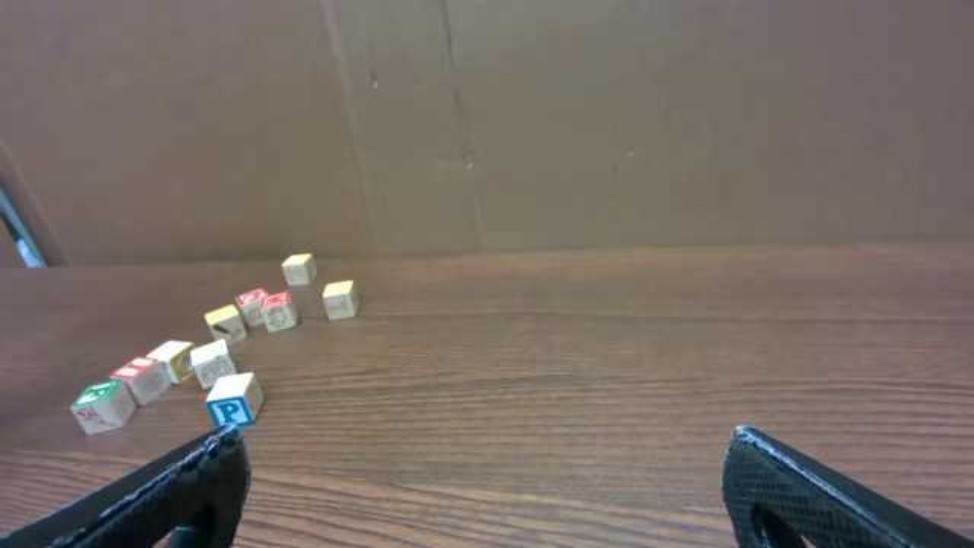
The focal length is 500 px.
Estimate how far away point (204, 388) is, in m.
0.447
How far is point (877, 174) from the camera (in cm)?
51.1
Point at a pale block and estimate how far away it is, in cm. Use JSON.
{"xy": [210, 360], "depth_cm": 44.0}
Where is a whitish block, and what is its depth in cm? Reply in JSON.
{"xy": [102, 408], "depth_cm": 40.4}
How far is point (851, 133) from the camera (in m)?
0.499
